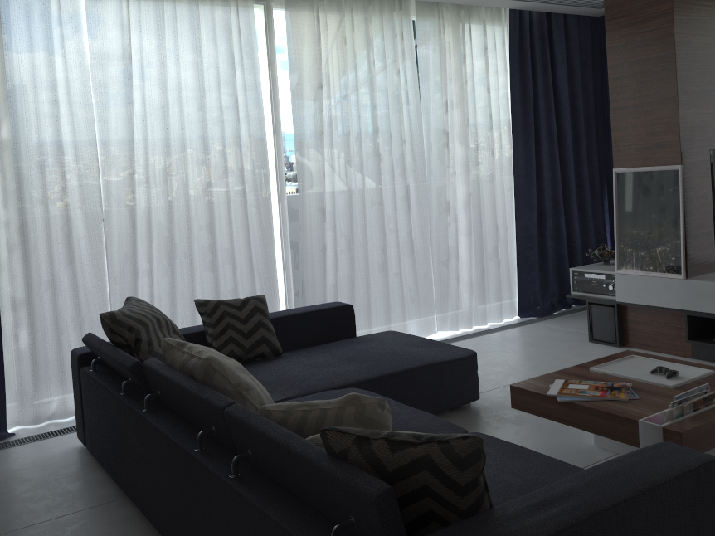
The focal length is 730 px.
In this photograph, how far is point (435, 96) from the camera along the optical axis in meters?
5.56

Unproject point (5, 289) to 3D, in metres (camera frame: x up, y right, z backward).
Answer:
(-0.12, -1.95, -4.06)

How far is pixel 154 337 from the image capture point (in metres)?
3.45

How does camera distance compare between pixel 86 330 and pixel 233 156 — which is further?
pixel 233 156

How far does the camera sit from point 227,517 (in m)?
2.15

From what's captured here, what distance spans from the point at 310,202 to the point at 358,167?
45 cm

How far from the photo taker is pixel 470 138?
19.0 feet

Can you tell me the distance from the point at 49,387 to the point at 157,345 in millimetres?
1206

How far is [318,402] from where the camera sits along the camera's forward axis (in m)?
2.20

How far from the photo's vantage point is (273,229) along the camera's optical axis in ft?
16.1

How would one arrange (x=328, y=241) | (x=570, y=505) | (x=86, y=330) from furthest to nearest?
(x=328, y=241) > (x=86, y=330) > (x=570, y=505)

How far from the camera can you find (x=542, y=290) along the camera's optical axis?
633cm

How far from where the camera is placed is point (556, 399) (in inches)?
118

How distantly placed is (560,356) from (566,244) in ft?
5.51

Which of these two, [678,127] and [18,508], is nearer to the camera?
[18,508]

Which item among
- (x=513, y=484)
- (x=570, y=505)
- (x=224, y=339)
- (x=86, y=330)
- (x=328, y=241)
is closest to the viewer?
(x=570, y=505)

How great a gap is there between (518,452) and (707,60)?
3276 millimetres

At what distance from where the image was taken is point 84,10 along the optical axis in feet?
13.9

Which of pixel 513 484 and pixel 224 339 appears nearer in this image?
pixel 513 484

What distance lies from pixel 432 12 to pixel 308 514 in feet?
14.7

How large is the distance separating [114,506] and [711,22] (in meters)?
4.40

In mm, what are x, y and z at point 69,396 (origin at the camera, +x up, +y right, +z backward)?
(-730, -1653, -4271)

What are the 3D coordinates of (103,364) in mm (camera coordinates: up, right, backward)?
(-471, -1249, -3646)
